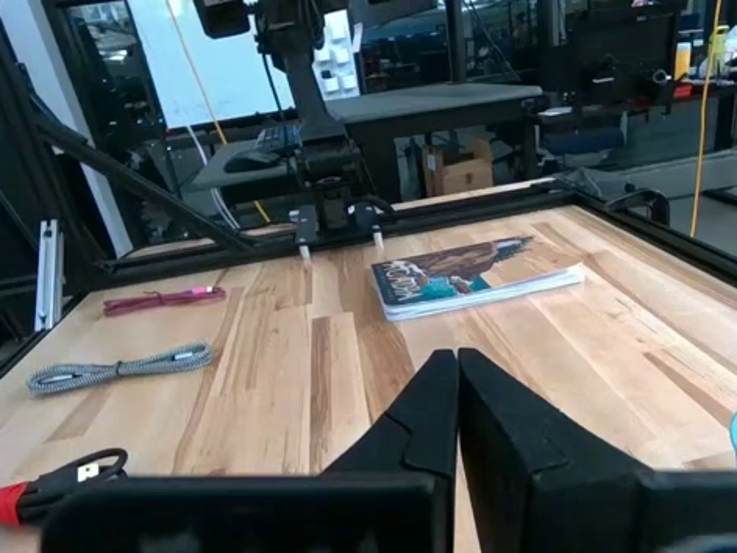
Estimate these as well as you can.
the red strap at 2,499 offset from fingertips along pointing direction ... 14 cm
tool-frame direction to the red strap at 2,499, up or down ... down
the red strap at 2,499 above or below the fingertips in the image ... below
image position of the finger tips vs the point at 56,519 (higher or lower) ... higher
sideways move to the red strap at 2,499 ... 26 cm to the left
